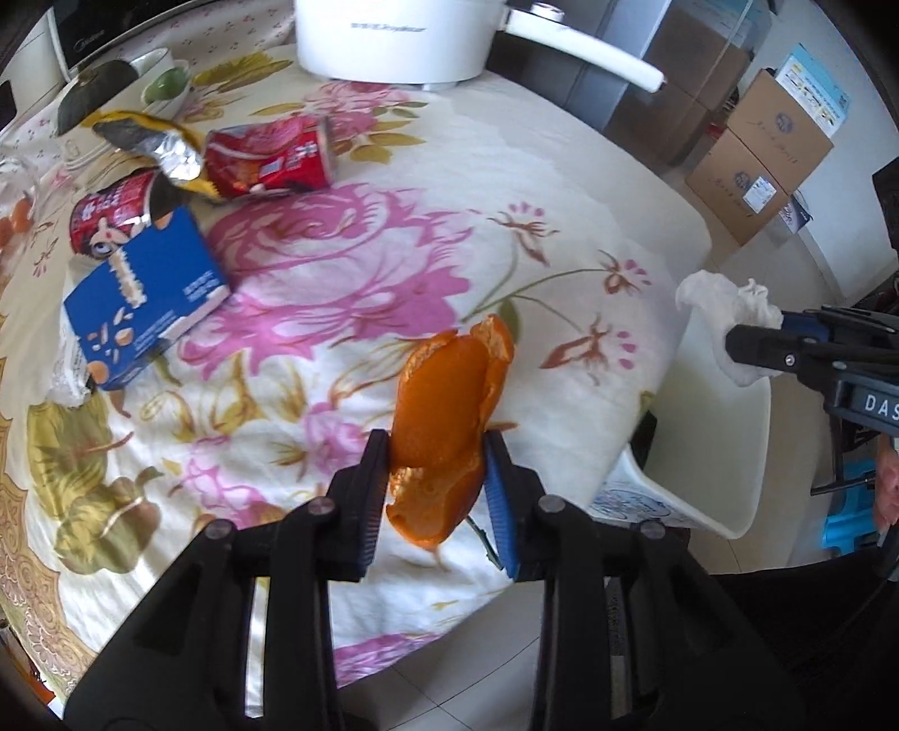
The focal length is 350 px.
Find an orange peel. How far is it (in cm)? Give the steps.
Location: (450, 405)
Endpoints: (392, 419), (482, 442)
Apparent size = √((482 - 392)² + (442 - 419)²) = 93 px
Physical size ≈ 3.0 cm
Depth = focal length · physical size / apparent size = 350 · 3.0 / 93 = 11.3 cm
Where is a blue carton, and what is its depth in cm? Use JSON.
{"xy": [146, 298], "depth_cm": 12.3}
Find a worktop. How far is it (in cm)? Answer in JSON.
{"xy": [562, 169], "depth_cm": 24.3}
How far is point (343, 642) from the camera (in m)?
0.108
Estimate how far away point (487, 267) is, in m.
0.186
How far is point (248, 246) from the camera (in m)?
0.170
